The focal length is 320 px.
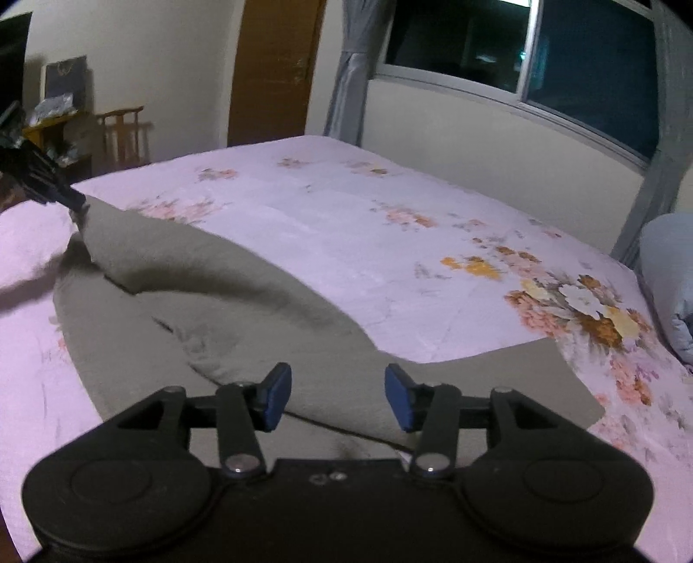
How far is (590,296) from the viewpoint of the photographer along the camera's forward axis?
54.2 cm

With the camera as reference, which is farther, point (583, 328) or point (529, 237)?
point (529, 237)

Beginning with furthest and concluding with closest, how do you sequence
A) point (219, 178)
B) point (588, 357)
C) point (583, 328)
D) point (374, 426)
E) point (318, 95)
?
point (318, 95) → point (219, 178) → point (583, 328) → point (588, 357) → point (374, 426)

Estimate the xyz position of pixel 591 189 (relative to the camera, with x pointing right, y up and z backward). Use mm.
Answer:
(1156, 498, -1113)

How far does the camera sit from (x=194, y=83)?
1845 millimetres

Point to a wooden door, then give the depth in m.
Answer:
[273,69], 1.759 m

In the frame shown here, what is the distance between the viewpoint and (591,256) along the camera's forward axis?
2.572 feet

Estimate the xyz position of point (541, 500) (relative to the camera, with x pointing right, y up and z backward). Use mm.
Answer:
(34, -36, -39)

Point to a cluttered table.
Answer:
(52,130)

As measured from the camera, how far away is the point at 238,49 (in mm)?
1829

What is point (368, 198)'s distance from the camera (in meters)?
0.74

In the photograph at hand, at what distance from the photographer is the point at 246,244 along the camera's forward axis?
478 millimetres

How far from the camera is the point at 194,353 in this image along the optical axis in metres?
0.27

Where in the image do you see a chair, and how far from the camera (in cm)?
(124,134), 155.3 cm

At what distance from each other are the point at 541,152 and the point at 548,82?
391 millimetres

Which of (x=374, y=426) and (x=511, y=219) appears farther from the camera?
(x=511, y=219)

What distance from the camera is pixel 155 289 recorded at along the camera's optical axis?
1.060ft

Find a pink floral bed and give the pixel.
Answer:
(347, 225)

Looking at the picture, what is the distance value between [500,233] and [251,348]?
66.9cm

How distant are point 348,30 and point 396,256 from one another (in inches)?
60.72

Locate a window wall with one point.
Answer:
[498,130]

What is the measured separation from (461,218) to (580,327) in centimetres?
40.5
